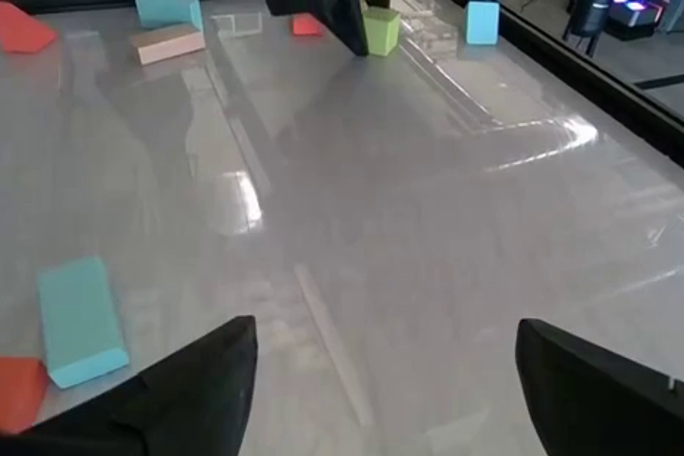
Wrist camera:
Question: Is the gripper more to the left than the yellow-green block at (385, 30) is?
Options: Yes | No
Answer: Yes

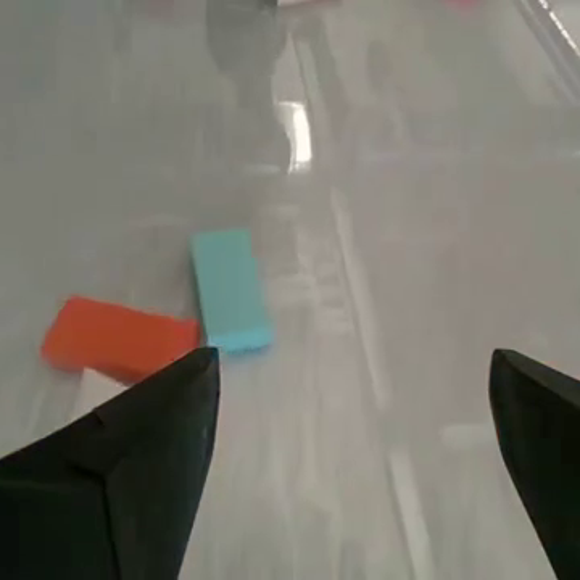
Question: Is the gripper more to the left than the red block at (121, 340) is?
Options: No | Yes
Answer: No

